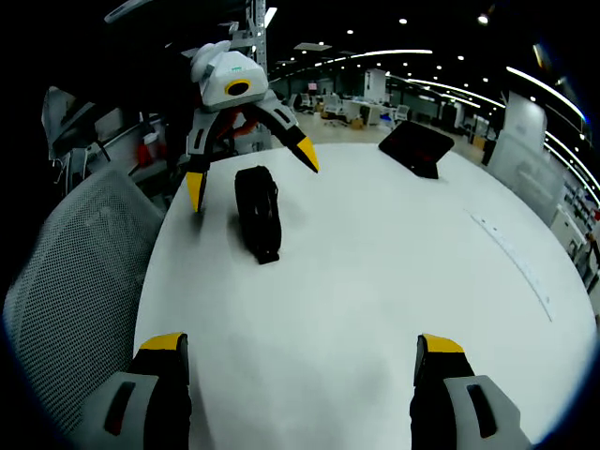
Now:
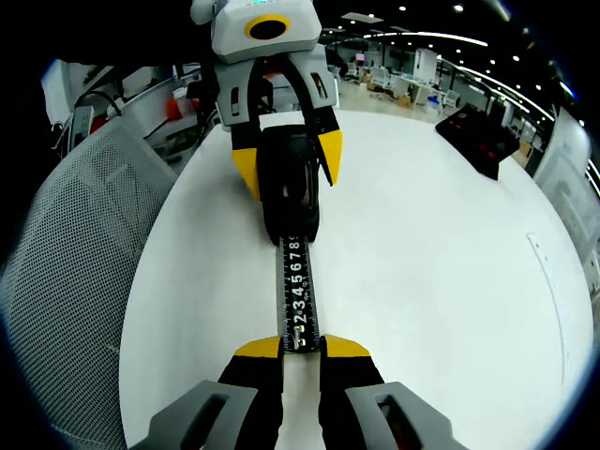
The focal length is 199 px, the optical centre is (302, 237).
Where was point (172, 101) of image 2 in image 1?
[143, 147]
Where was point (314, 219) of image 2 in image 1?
[280, 229]
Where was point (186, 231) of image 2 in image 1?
[182, 254]
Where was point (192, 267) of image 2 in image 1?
[193, 277]
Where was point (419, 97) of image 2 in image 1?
[371, 118]
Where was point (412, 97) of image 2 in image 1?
[365, 118]
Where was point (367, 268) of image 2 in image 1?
[324, 258]
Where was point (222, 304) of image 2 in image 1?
[222, 297]
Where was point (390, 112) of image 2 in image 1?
[344, 136]
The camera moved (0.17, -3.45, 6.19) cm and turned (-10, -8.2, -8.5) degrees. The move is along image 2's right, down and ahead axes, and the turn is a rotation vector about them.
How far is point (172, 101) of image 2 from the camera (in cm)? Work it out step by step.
In image 1: (143, 147)
Lens distortion: too large to triangulate
Depth ≈ 80.6 cm
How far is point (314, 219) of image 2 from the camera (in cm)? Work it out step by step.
In image 1: (280, 229)
Lens distortion: small
Corrected for the turn = (280, 229) rotated by (10, 8.2, 8.5) degrees = (312, 193)
Parallax in y = 193 − 219 = -26 px
Pixels from centre = 193 − 237 = -44 px
Depth = (focal length × move down − pixels from centre × move ahead) / parallax = (199 × (-3.45) − (-44) × 6.19) / (-26) = (-686.55 − (-272.36)) / (-26) = -414.19 / (-26) = 15.9 cm
